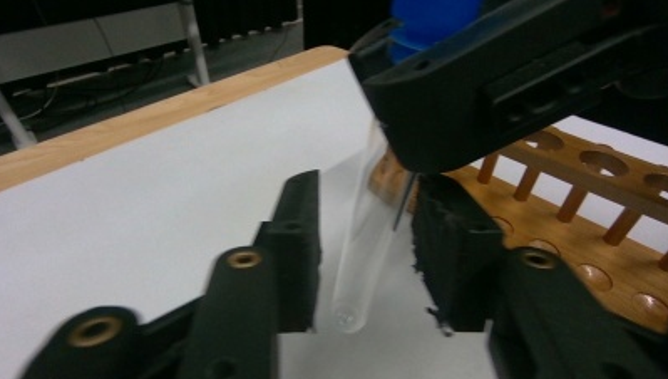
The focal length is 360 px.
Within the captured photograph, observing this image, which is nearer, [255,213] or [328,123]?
[255,213]

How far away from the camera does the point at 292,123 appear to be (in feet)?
1.218

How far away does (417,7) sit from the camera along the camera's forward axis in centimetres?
6.6

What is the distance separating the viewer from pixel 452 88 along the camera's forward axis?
0.064m

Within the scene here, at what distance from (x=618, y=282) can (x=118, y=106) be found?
187.0 centimetres

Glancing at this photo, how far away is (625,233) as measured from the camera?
0.225 metres

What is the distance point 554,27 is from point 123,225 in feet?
0.924

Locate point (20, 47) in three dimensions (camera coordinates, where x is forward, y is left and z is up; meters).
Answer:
(1.254, 1.082, 0.490)

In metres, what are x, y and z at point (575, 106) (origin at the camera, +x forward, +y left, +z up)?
(0.068, -0.045, 0.016)

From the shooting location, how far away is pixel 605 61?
62 mm

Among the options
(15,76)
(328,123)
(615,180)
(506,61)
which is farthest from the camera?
(15,76)

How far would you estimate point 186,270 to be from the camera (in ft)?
0.765

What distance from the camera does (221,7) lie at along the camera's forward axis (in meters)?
2.071

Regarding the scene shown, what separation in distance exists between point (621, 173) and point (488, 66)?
0.169 meters

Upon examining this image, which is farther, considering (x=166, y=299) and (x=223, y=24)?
(x=223, y=24)

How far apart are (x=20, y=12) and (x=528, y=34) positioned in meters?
1.934

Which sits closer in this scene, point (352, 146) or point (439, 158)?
point (439, 158)

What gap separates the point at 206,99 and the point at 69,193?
205mm

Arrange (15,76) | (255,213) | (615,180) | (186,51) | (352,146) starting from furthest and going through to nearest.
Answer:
1. (186,51)
2. (15,76)
3. (352,146)
4. (255,213)
5. (615,180)

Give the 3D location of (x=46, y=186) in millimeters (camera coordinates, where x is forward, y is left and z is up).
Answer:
(291, 232, 2)

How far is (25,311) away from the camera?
210 mm

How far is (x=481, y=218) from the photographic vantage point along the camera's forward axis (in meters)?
0.077

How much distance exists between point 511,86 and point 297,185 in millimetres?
56
